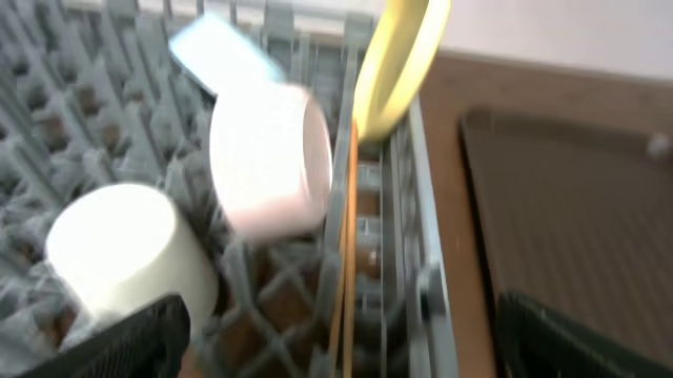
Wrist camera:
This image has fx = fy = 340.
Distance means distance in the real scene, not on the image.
distance from the point at (486, 333) to the point at (548, 313) is roughly 21.3 cm
Comparing how far the point at (486, 333) and the point at (548, 313) are from the camera, the farther is the point at (486, 333).
Of the point at (412, 166) and the point at (579, 355), the lower depth value goes to the point at (579, 355).
The depth gap between the point at (127, 287) and the farther point at (166, 74) is 13.2 cm.
Measured from the camera, the point at (548, 155) is 41.7 cm away.
